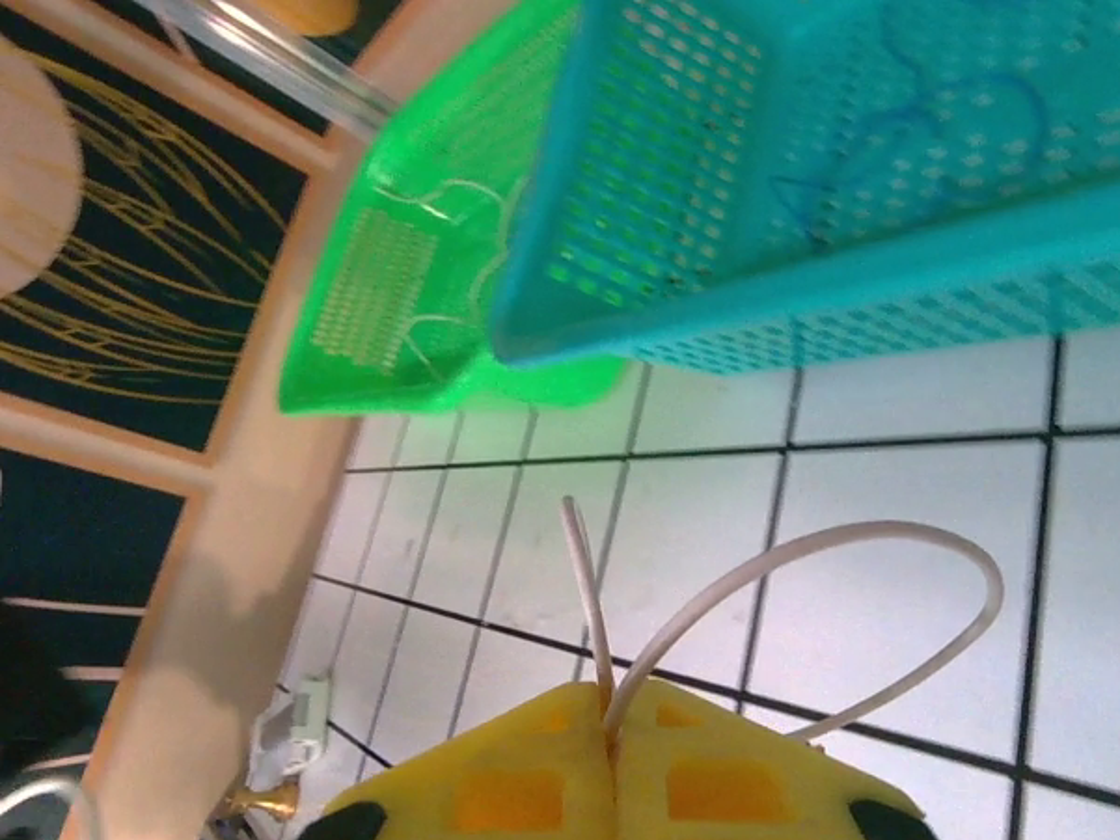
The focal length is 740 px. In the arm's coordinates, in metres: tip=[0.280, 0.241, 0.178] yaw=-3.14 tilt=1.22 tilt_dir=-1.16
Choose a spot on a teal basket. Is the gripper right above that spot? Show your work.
Teal basket: at (779, 181)
Where the gripper would land: (1101, 822)
Offset right in the picture ≈ -0.038 m
Offset up in the picture ≈ 0.280 m
Picture right, in the arm's axes = (cos(yaw), sin(yaw)) = (cos(-3.14), sin(-3.14)) = (-1.000, -0.002)
Picture up, in the arm's axes = (-sin(yaw), cos(yaw)) = (0.002, -1.000)
Move = offset right × picture right + offset up × picture up = -0.038 × (-1.000, -0.002) + 0.280 × (0.002, -1.000) = (0.039, -0.280) m
New position = tip + move = (0.280, 0.241) + (0.039, -0.280) = (0.319, -0.039) m
Length of the move = √(0.039² + (-0.280)²) = 0.283 m
Lined up (within 0.02 m)? 0.283 ≥ 0.02, so no
